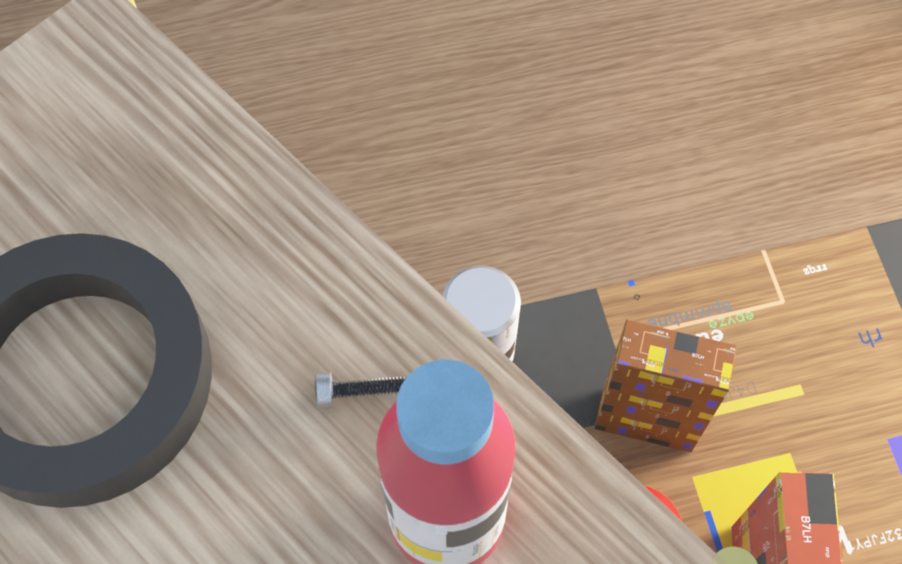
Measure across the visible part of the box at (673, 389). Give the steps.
Actual size ~ 9.2 cm
Edge pixels: (608, 373), (722, 401)
Apparent size = sqrt((722 - 608)**2 + (401 - 373)**2) = 117 px
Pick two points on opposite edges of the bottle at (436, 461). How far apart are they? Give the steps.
Actual size ~ 4.5 cm
Edge pixels: (378, 461), (513, 461)
Apparent size = 513 - 378 = 135 px
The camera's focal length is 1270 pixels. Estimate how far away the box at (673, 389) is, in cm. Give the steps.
Distance from the camera = focal length * actual size / apparent size = 1270 * 9.2 / 117 = 99.9 cm
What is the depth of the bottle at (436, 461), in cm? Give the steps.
Distance from the camera = focal length * actual size / apparent size = 1270 * 4.5 / 135 = 42.3 cm
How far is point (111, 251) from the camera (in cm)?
54.3
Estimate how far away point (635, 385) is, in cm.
101.9
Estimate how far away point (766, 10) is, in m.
2.102
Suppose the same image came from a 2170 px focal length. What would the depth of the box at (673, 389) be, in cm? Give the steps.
Distance from the camera = focal length * actual size / apparent size = 2170 * 9.2 / 117 = 170.6 cm
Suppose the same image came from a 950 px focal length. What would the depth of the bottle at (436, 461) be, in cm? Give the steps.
Distance from the camera = focal length * actual size / apparent size = 950 * 4.5 / 135 = 31.7 cm
